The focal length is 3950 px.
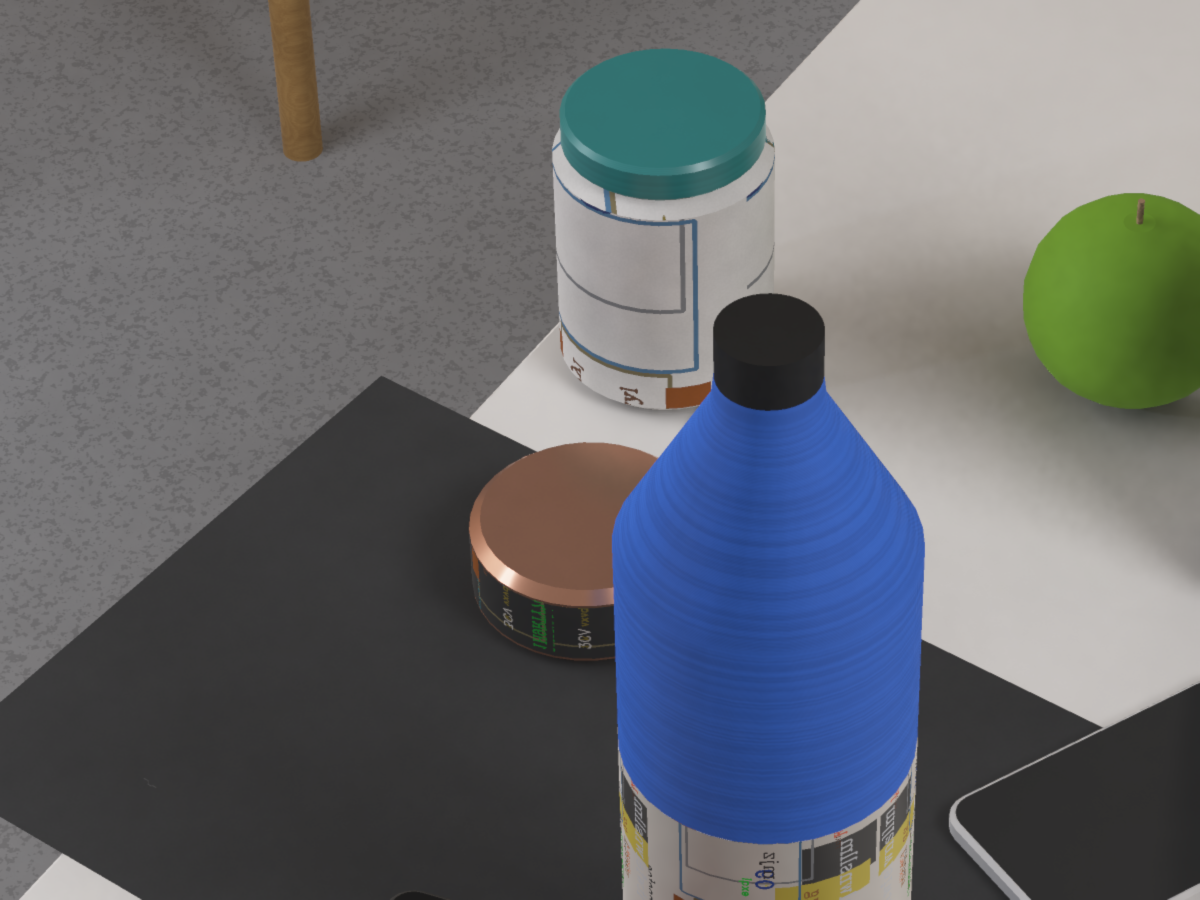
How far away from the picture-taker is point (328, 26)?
113.94 inches

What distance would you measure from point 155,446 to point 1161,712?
1.289 meters

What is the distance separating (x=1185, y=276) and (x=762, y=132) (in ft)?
0.537

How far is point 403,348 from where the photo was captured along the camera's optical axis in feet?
8.611

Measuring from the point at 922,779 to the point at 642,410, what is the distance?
0.706ft

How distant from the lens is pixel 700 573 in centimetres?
107.8

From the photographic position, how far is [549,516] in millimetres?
1409

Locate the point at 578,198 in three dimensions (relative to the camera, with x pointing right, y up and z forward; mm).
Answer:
(-8, 92, 1444)

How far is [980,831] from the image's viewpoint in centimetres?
132.8

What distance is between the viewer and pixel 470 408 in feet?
8.460

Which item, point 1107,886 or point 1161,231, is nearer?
point 1107,886

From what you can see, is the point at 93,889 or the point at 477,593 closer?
the point at 93,889

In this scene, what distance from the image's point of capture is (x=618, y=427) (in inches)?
58.88

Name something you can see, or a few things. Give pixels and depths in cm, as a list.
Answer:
- bottle [768,639]: 107.7 cm

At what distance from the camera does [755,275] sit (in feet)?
4.829

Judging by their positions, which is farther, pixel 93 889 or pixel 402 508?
pixel 402 508

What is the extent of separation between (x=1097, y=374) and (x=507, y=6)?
150.0 centimetres

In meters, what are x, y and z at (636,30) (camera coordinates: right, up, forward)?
(0.027, 0.306, 2.881)
